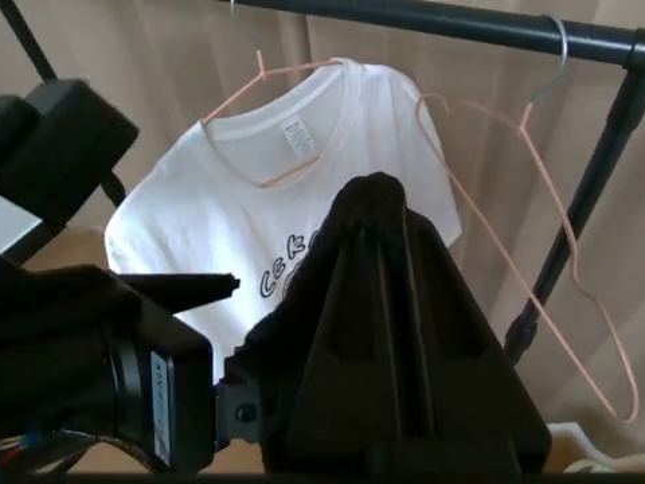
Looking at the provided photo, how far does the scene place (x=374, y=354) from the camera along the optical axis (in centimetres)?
8.4

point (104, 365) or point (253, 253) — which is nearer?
point (104, 365)

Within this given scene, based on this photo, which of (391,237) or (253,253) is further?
(253,253)

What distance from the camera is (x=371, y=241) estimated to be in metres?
0.110

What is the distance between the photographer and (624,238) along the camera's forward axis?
672 mm

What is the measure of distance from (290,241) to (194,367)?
45.5cm

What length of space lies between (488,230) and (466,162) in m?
0.148

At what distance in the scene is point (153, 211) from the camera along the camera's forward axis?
458 mm

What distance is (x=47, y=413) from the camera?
15.8 cm

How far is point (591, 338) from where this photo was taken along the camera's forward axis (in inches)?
34.52

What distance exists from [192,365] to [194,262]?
0.386 meters

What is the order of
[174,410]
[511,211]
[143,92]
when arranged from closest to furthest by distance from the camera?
[174,410]
[511,211]
[143,92]

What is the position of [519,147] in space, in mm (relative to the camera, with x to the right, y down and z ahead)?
(296, -142, 631)

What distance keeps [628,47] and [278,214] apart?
1.310ft

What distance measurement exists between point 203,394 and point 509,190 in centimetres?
65.4

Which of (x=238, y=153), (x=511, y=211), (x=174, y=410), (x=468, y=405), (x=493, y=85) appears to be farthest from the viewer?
(x=511, y=211)

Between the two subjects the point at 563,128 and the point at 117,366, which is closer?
the point at 117,366

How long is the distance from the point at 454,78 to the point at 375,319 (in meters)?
0.592

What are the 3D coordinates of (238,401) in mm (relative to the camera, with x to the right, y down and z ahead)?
(-31, 60, 169)

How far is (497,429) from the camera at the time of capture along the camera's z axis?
7.0cm

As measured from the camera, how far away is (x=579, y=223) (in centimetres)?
37.6

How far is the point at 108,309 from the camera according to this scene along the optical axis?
0.555 feet

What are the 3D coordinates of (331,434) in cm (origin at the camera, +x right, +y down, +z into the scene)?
(0.2, 3.1, 7.1)
